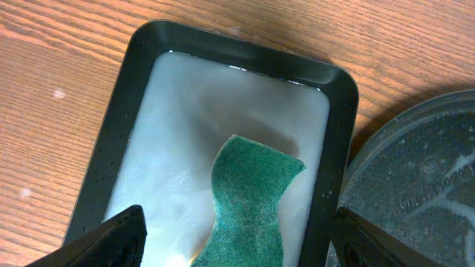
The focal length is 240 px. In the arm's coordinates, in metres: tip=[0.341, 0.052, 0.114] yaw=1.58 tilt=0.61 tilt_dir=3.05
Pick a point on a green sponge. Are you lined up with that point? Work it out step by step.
Green sponge: pixel (254, 173)
Spot straight below the gripper: (229, 195)
Offset right in the picture ≈ 0.020 m
Offset up in the picture ≈ 0.017 m
Picture right, in the arm's axes = (cos(yaw), sin(yaw)) = (cos(1.58), sin(1.58)) = (-0.009, 1.000)
Picture up, in the arm's axes = (-sin(yaw), cos(yaw)) = (-1.000, -0.009)
Move = offset right * picture right + offset up * picture up = 0.020 * (-0.009, 1.000) + 0.017 * (-1.000, -0.009) = (-0.017, 0.020) m
New position = tip + move = (0.341, 0.052) + (-0.017, 0.020) = (0.324, 0.072) m
Length of the move = sqrt((-0.017)^2 + 0.020^2) = 0.026 m
Lined up (within 0.02 m)? 0.026 >= 0.02, so no
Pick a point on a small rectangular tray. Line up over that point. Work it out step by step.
Small rectangular tray: pixel (162, 36)
Spot straight below the gripper: (229, 195)
Offset right in the picture ≈ -0.059 m
Offset up in the picture ≈ 0.131 m
Picture right, in the arm's axes = (cos(yaw), sin(yaw)) = (cos(1.58), sin(1.58)) = (-0.009, 1.000)
Picture up, in the arm's axes = (-sin(yaw), cos(yaw)) = (-1.000, -0.009)
Move = offset right * picture right + offset up * picture up = -0.059 * (-0.009, 1.000) + 0.131 * (-1.000, -0.009) = (-0.130, -0.060) m
New position = tip + move = (0.341, 0.052) + (-0.130, -0.060) = (0.211, -0.008) m
Length of the move = sqrt((-0.130)^2 + (-0.060)^2) = 0.143 m
Lined up before moving (within 0.02 m)? 0.143 >= 0.02, so no
